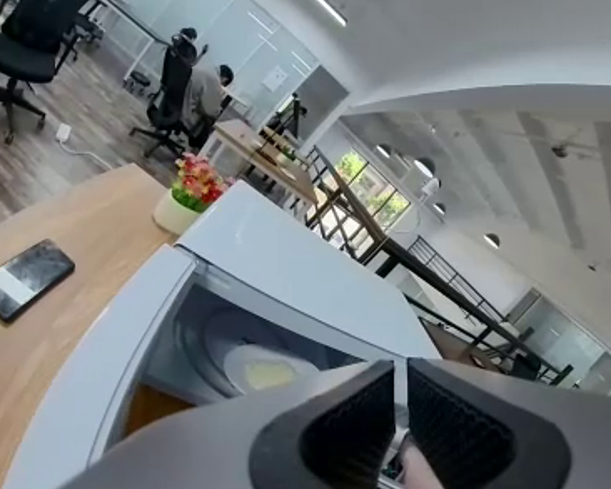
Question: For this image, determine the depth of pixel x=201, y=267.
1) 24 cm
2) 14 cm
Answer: 1)

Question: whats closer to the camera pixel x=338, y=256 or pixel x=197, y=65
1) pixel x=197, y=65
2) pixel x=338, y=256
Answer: 2)

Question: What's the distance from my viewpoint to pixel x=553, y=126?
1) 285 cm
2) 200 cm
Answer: 2)

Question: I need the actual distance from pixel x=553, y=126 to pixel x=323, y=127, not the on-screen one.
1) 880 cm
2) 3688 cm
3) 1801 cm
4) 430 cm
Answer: 4)

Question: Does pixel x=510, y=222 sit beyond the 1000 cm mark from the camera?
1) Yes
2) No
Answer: 2)

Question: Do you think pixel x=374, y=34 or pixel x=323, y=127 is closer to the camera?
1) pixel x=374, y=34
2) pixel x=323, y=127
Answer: 1)

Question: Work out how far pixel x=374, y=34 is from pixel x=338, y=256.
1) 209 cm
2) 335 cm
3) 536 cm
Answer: 3)

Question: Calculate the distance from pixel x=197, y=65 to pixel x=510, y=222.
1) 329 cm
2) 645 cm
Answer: 2)

